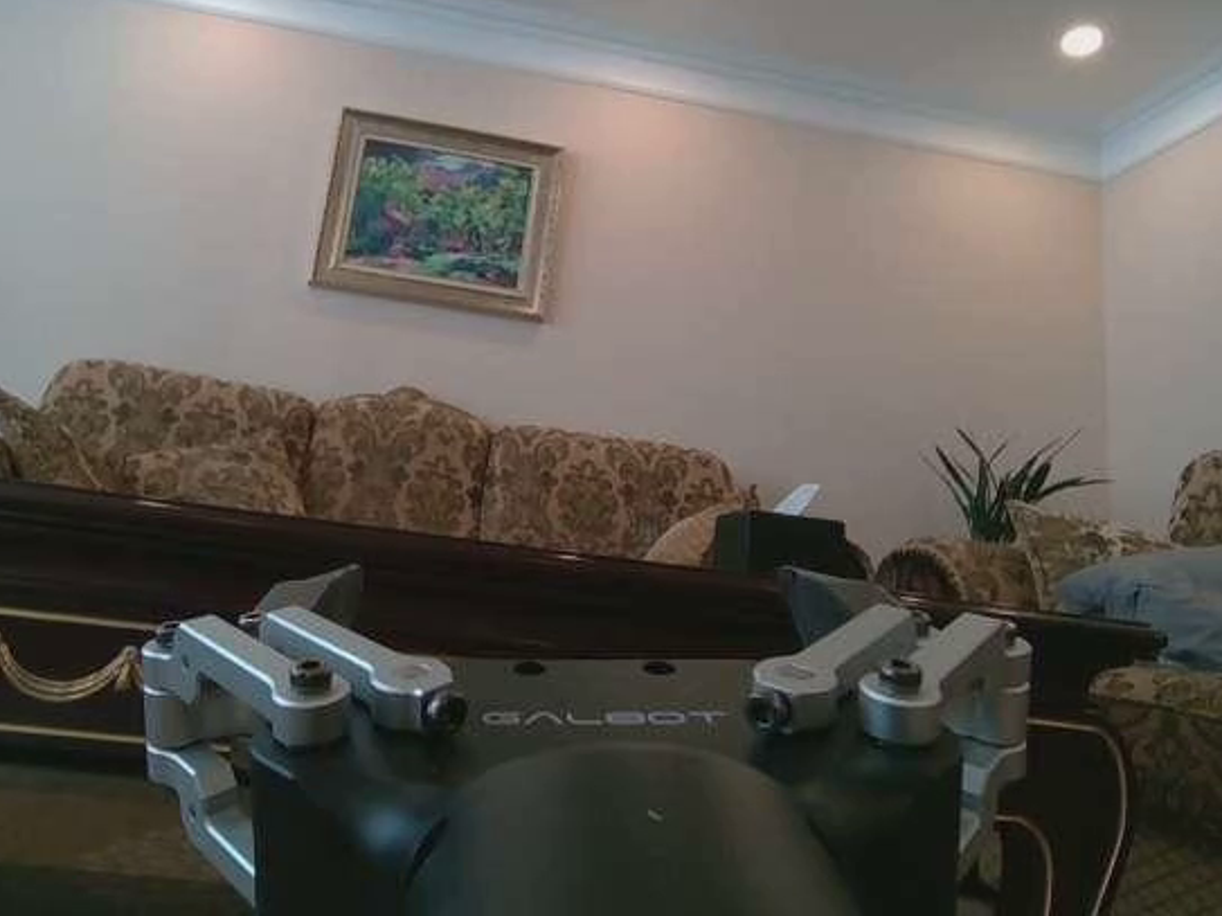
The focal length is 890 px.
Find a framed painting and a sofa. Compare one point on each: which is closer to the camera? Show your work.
Framed painting: pixel (442, 212), depth ≈ 316.6 cm
Sofa: pixel (383, 467), depth ≈ 264.2 cm
Compare the depths: 264.2 < 316.6
Closer: sofa
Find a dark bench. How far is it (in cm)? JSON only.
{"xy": [91, 559], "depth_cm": 74.8}
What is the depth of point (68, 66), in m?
3.08
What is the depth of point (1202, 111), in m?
3.20
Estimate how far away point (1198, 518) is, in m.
1.98
